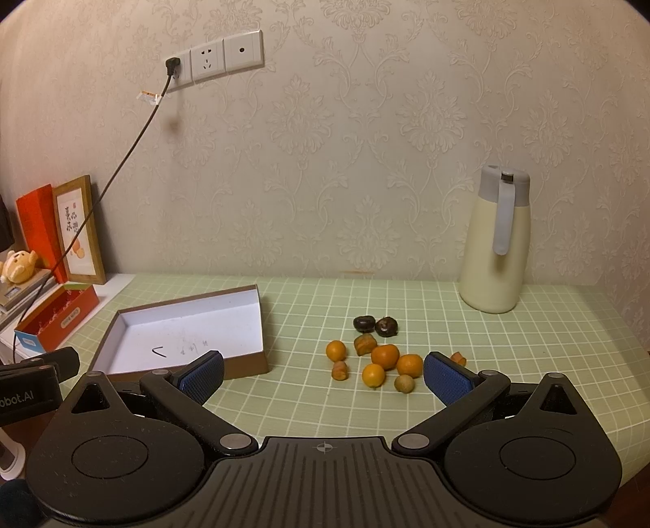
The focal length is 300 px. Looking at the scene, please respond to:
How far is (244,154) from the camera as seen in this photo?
61.2 cm

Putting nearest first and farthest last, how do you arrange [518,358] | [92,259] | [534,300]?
[518,358]
[534,300]
[92,259]

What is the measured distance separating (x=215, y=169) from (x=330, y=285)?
379mm

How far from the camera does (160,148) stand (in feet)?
2.063

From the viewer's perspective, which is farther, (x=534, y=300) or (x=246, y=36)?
(x=534, y=300)

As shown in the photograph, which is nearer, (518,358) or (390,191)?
(518,358)

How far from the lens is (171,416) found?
0.068 m

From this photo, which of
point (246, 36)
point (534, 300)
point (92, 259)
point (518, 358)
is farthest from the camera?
point (92, 259)

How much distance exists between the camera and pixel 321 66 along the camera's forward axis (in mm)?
494

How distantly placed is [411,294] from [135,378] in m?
0.541

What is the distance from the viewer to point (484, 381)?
84mm

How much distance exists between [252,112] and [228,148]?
0.100 meters

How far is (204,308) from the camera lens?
0.603 metres

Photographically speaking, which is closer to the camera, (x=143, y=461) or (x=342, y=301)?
(x=143, y=461)

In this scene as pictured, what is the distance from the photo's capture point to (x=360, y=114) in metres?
0.534

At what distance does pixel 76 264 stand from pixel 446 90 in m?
1.172

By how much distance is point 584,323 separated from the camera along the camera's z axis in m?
0.457

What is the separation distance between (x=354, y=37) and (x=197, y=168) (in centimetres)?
45.8

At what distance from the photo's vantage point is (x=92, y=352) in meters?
0.493

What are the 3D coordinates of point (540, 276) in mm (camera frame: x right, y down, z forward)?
(528, -7, 612)

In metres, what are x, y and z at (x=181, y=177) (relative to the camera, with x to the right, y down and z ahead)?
(-0.352, -0.251, 0.660)

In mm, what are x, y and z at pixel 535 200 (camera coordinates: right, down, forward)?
(462, -174, 534)

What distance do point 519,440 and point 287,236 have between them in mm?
667
